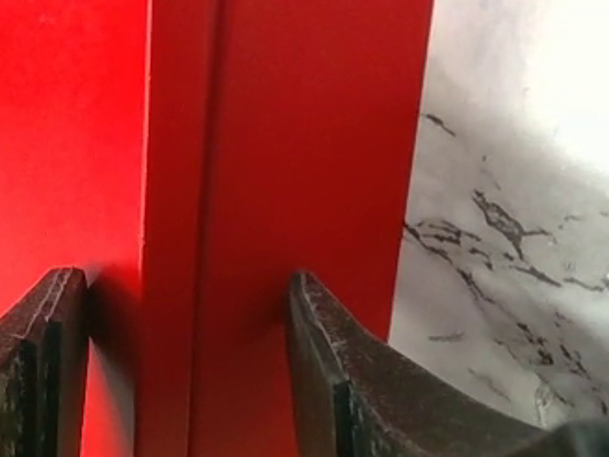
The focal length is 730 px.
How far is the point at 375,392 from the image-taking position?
0.086 metres

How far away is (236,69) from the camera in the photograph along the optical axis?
0.417 ft

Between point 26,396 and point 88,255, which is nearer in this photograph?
point 26,396

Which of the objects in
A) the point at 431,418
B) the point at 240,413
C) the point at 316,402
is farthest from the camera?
the point at 240,413

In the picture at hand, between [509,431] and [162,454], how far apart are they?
0.081m

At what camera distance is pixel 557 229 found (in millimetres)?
145

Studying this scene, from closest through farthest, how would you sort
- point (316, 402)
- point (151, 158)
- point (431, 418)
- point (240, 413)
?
1. point (431, 418)
2. point (316, 402)
3. point (151, 158)
4. point (240, 413)

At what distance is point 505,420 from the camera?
77 millimetres

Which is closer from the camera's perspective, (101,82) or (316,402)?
(316,402)

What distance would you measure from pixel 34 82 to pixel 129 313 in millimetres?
60

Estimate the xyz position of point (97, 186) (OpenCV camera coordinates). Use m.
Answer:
(-0.039, -0.008, 0.134)

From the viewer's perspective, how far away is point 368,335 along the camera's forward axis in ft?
0.351

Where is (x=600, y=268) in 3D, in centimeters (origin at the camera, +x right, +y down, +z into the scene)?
(5.3, 0.7, 13.9)

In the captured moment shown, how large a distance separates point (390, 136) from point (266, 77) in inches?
1.52

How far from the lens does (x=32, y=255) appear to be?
0.160 meters

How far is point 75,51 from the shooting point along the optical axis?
137mm

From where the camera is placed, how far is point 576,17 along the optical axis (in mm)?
139

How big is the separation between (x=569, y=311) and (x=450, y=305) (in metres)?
0.027

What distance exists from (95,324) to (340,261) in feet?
0.173

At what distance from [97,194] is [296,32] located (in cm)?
4.8

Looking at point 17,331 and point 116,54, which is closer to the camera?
point 17,331

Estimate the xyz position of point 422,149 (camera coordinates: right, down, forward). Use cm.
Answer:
(2.6, -1.8, 16.6)

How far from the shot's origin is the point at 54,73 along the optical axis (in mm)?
145
